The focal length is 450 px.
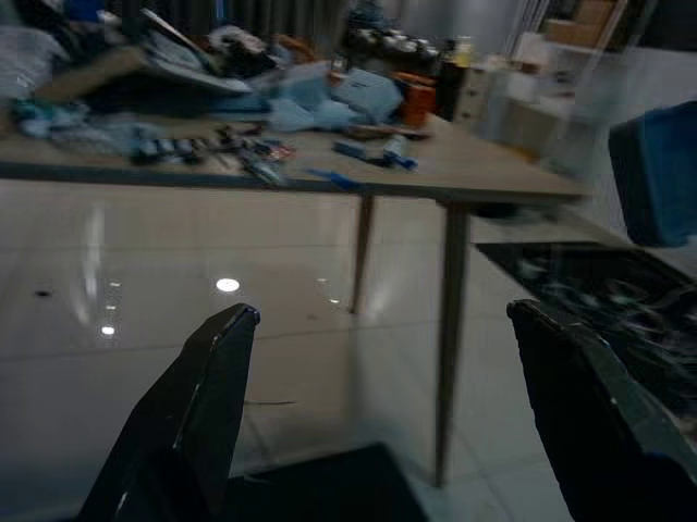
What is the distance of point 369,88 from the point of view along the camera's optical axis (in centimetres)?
78.7

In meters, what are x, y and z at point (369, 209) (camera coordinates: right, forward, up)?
(0.044, 1.219, 0.131)

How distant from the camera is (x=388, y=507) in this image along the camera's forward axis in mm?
880

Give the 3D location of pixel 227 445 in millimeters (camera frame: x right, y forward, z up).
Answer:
(-23, 81, -34)

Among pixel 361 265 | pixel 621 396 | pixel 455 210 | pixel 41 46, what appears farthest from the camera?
pixel 361 265

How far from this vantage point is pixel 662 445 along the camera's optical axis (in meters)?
0.065

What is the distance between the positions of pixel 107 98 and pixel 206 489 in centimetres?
64.1

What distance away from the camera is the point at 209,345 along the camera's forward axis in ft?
0.278

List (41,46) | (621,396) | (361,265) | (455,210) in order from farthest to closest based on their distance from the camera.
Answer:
(361,265), (455,210), (41,46), (621,396)

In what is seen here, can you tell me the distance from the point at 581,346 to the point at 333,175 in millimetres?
466

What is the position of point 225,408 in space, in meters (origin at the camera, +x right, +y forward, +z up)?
(-0.024, 0.083, -0.028)

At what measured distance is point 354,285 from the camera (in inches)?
54.93

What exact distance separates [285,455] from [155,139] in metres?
0.725

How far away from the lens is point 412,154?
675 mm

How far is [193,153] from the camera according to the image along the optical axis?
49.6cm

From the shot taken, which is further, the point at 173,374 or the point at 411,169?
the point at 411,169

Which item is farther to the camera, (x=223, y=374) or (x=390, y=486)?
(x=390, y=486)

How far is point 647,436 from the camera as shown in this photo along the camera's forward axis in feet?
0.214

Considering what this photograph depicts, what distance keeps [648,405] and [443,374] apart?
2.722 ft

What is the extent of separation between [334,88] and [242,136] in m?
0.257

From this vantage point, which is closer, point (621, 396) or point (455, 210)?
point (621, 396)

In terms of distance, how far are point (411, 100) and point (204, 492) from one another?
84.9 centimetres

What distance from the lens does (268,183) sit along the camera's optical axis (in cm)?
50.2
